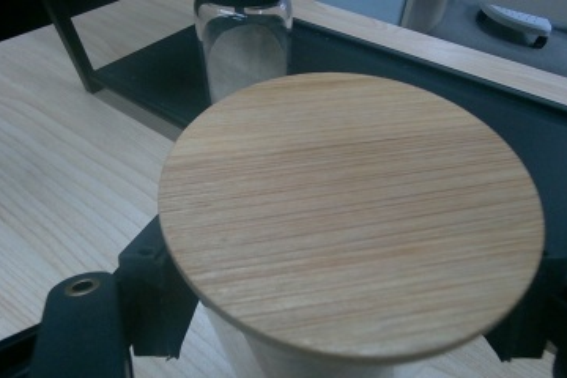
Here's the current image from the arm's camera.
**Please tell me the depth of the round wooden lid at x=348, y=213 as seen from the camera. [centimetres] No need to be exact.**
7 cm

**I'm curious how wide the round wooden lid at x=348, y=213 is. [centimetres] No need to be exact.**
8 cm

